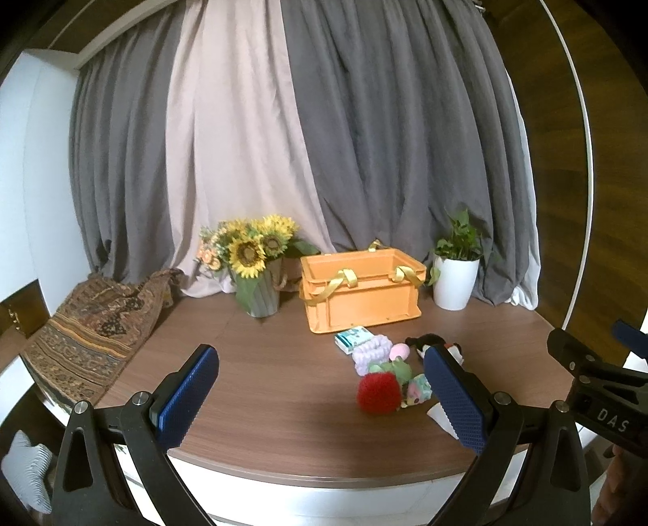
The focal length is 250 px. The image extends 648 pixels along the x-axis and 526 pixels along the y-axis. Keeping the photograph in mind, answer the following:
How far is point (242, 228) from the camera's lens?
0.552m

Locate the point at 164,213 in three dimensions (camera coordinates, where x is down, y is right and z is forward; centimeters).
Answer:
(-21.7, -55.3, 73.7)

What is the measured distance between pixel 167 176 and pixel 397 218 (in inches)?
29.67

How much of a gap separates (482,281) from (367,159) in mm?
526

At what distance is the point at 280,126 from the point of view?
60.2cm

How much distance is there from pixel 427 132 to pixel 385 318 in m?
0.571

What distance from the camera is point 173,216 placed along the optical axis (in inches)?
28.02

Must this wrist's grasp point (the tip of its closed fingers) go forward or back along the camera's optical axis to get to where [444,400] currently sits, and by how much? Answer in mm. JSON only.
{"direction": "back", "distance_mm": 50}

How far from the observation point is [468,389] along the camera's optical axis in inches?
2.69

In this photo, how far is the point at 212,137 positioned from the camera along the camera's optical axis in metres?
0.608

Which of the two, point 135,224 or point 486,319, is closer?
point 486,319

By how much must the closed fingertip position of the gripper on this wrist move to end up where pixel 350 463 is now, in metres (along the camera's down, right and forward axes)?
(0.227, 0.041, 0.140)

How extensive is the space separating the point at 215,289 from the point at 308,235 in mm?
382

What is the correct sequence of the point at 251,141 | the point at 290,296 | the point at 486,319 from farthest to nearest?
1. the point at 290,296
2. the point at 251,141
3. the point at 486,319

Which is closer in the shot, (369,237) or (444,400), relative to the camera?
(444,400)

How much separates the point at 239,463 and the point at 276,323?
0.397m

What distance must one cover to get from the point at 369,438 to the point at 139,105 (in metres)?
1.107

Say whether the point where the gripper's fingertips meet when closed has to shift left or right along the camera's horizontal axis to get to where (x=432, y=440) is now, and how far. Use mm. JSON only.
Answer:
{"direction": "right", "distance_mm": 167}

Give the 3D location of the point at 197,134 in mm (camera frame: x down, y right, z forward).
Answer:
(-429, -376, 606)

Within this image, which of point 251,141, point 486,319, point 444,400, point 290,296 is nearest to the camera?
point 444,400

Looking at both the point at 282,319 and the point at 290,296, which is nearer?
the point at 282,319

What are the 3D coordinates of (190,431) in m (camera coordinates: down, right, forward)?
(0.263, -0.218, 0.312)

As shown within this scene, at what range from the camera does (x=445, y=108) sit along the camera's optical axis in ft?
1.730

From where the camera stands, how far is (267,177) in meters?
0.684

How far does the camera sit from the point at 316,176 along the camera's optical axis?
28.67 inches

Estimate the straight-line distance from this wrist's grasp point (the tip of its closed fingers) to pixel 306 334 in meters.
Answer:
0.467

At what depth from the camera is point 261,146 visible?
64.0cm
